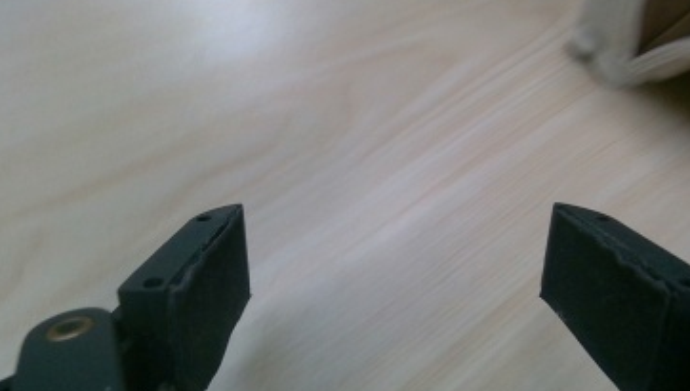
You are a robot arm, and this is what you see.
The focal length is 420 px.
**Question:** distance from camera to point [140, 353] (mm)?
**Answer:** 65 millimetres

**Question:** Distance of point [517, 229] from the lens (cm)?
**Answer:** 15.5 centimetres

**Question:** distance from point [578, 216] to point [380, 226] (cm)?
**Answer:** 7.6 centimetres

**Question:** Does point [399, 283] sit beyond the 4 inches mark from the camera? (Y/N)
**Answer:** Y

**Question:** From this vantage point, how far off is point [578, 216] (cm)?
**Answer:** 8.6 centimetres

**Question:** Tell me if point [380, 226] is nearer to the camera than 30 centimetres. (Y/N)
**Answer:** Y

